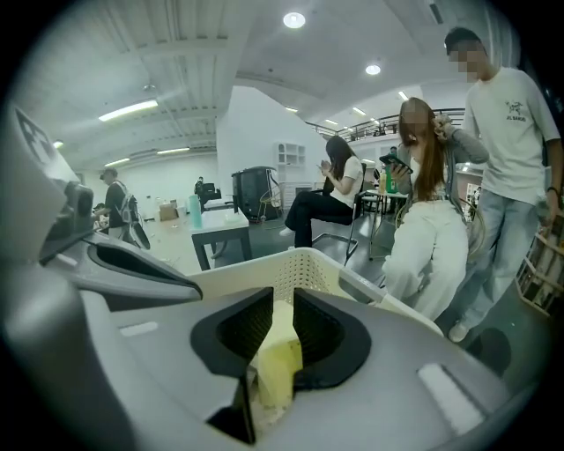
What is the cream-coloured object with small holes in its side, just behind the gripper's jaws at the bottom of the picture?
It is a cream-coloured plastic basket.
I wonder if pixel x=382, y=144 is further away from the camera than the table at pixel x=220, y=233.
Yes
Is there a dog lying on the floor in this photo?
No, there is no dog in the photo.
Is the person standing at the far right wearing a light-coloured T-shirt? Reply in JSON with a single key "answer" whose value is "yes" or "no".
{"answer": "yes"}
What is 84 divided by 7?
It's 12
